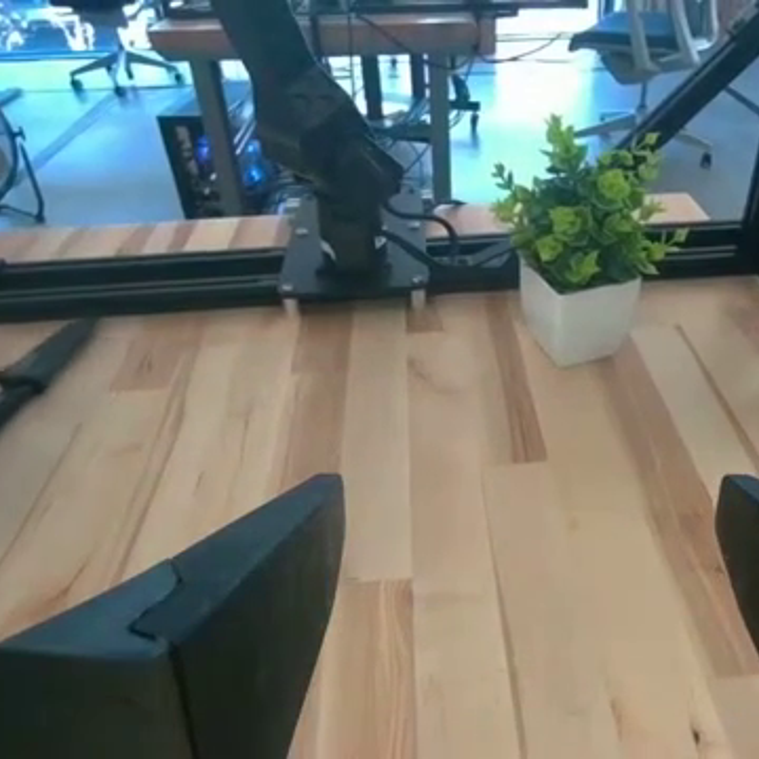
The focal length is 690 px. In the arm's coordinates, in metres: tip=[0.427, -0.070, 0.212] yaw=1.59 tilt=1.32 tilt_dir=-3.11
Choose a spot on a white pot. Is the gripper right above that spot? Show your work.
White pot: pixel (582, 319)
Going straight down, the gripper lands: below the picture
Error right in the picture ≈ 0.055 m
Error up in the picture ≈ 0.338 m
Picture right, in the arm's axes = (cos(yaw), sin(yaw)) = (cos(1.59), sin(1.59)) = (-0.019, 1.000)
Picture up, in the arm's axes = (-sin(yaw), cos(yaw)) = (-1.000, -0.019)
Move = error right × picture right + error up × picture up = 0.055 × (-0.019, 1.000) + 0.338 × (-1.000, -0.019) = (-0.339, 0.049) m
Target = tip + move = (0.427, -0.070) + (-0.339, 0.049) = (0.088, -0.021) m
Distance to move = √((-0.339)² + 0.049²) = 0.343 m
Lined up (within 0.02 m)? 0.343 ≥ 0.02, so no
